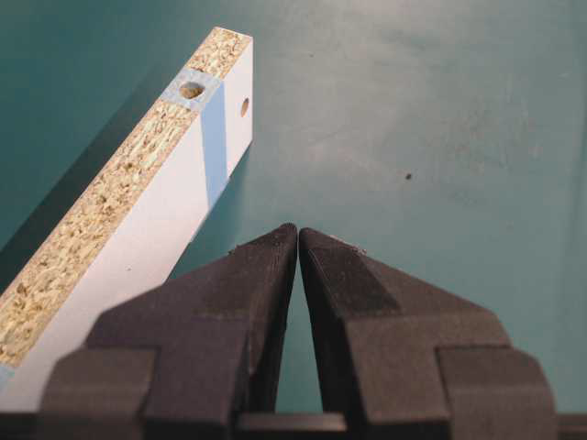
Operator: Tell me the distance between the camera and the point at <139, 265>. Reply in plain English.
Robot: Estimated at 18.2 cm.
Operator: Compare the point at <195, 215> with the point at <270, 29>: which one is closer to the camera? Reply in plain English.
Robot: The point at <195, 215> is nearer the lens.
Operator: Determine whether the point at <510, 416> is positioned at a distance of less than 9 cm from the camera. (yes/no)
Robot: Yes.
Operator: Verify: the point at <151, 181> has smaller depth from the camera than the point at <495, 245>. (yes/no)
Robot: Yes.
